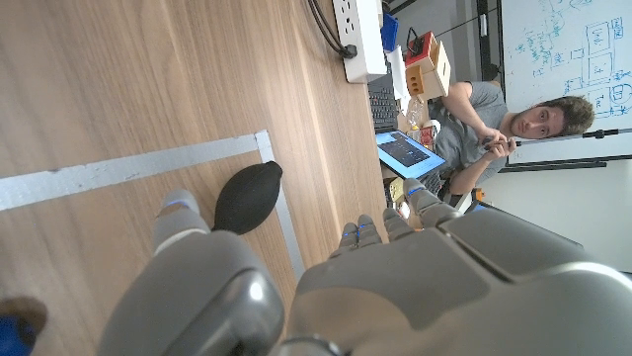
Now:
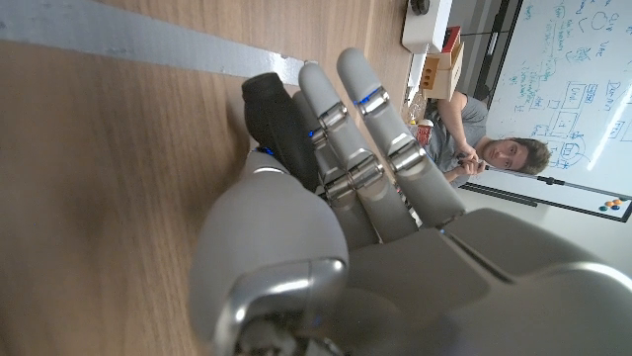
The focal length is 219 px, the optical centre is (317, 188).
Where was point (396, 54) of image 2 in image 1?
[346, 91]
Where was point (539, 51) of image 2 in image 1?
[538, 12]
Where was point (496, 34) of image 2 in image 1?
[483, 15]
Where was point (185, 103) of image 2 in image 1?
[173, 190]
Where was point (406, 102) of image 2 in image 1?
[400, 112]
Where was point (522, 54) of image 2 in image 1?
[520, 22]
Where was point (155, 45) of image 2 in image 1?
[150, 166]
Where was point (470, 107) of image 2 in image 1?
[478, 91]
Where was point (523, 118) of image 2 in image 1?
[548, 79]
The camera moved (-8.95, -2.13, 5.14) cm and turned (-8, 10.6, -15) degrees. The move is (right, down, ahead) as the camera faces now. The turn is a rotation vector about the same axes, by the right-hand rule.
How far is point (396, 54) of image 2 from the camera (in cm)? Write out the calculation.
In image 1: (346, 91)
Lens distortion: small, but non-square pixels can throw off triangulation
Depth by eye: about 33.1 cm
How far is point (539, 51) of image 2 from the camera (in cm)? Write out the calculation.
In image 1: (538, 12)
Lens distortion: small, but non-square pixels can throw off triangulation
Depth by eye: about 128.9 cm
